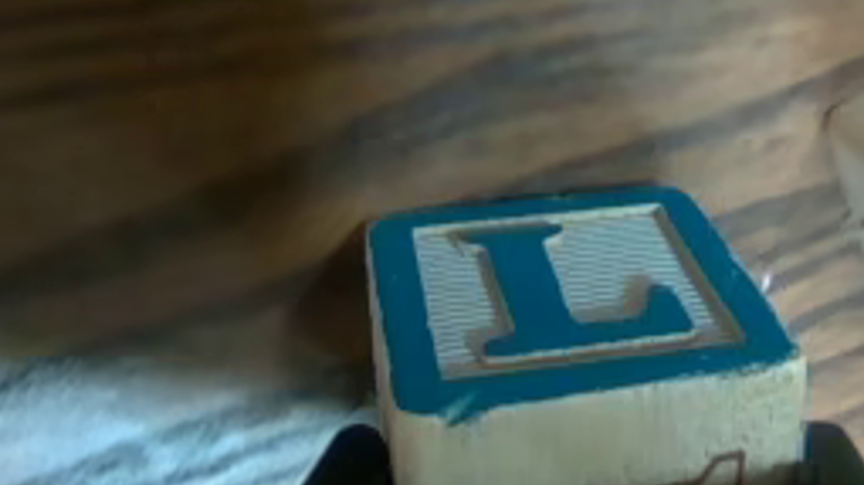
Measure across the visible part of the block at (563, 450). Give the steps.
True size ≈ 3.0 cm
Opposite edges: (394, 468), (801, 425)
Size in pixels = √((801 − 394)² + (468 − 425)²) = 409 px
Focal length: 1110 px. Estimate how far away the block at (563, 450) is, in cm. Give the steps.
Depth = focal length × true size / size in pixels = 1110 × 3.0 / 409 = 8.1 cm
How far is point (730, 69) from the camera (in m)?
0.106
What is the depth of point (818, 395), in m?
0.127
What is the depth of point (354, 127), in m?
0.096
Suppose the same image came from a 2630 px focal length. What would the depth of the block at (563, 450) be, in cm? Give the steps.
Depth = focal length × true size / size in pixels = 2630 × 3.0 / 409 = 19.3 cm
